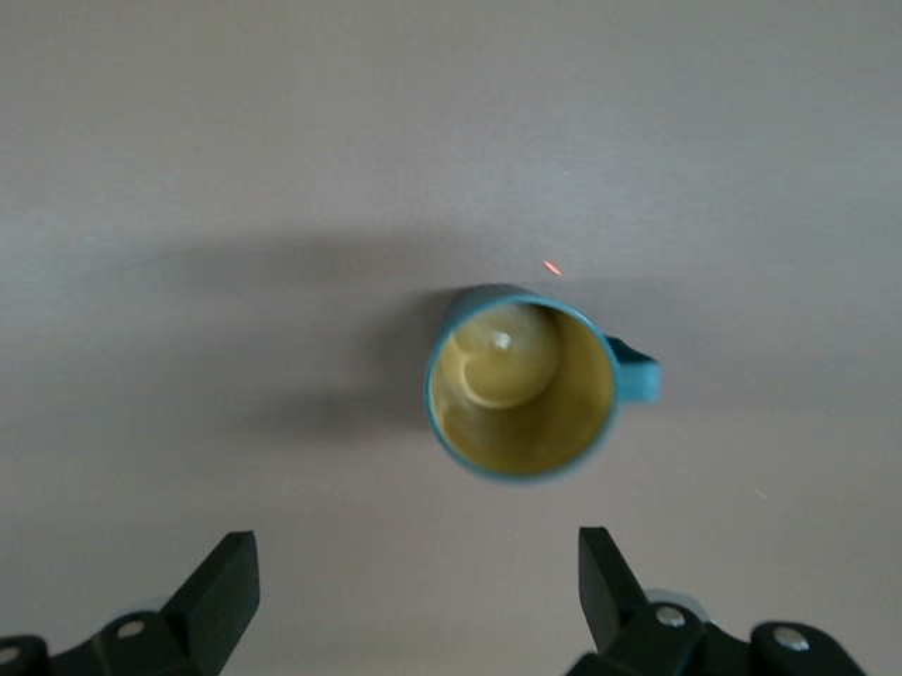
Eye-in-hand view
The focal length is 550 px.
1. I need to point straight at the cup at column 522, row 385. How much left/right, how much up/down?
right: 2.1 inches / up: 0.6 inches
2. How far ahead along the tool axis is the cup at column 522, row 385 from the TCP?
6.4 inches
